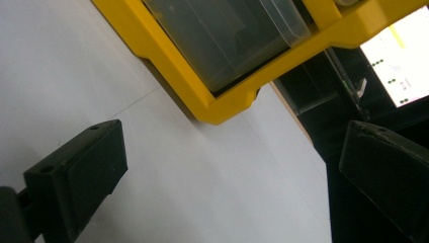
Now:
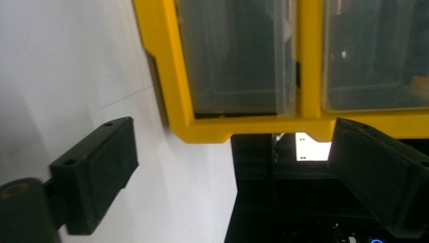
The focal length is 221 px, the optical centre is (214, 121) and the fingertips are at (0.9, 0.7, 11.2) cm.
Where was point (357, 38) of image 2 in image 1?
out of view
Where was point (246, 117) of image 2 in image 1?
[261, 66]
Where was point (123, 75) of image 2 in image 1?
[123, 85]
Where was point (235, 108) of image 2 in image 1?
[251, 65]
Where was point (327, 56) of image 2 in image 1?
out of view
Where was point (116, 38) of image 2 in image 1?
[103, 57]
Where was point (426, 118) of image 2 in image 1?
out of view
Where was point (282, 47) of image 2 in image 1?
out of view
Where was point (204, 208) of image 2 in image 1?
[284, 189]
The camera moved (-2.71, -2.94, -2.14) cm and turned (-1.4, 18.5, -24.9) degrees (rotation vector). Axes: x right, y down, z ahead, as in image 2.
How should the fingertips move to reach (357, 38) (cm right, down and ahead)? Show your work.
Match in image 1: out of view, so can't triangulate
Estimated depth ≈ 13.0 cm
Right of the camera ≈ 8.6 cm
Down from the camera ≈ -4.9 cm
Offset = (right, down, depth) − fingertips = (8.6, -4.9, 13.0) − (0.9, 0.7, 11.2) = (7.7, -5.6, 1.8) cm
Would the fingertips close on that exact spot? no
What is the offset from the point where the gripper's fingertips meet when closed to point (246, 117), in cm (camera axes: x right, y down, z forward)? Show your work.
Match in image 1: (261, 66)
Lens distortion: small
Without the rotation = (261, 66) rotated by (1.4, -18.5, 24.9) degrees = (211, 71)
Disparity in y = 71 − 117 = -46 px
Pixels from centre = 71 − 121 = -50 px
Depth = (focal length × move down − pixels from centre × move ahead) / disparity = (221 × (-2.94) − (-50) × (-2.14)) / (-46) = (-649.74 − 107) / (-46) = -756.74 / (-46) = 16.5 cm
Right of the camera = (x − centre x) × depth / focal length = (246 − 214) × 16.5 / 221 = 2.4 cm
Down from the camera = (y − centre y) × depth / focal length = (117 − 121) × 16.5 / 221 = -0.3 cm
Offset = (right, down, depth) − fingertips = (2.4, -0.3, 16.5) − (0.9, 0.7, 11.2) = (1.5, -1.0, 5.3) cm
Would the fingertips close on that exact spot? no
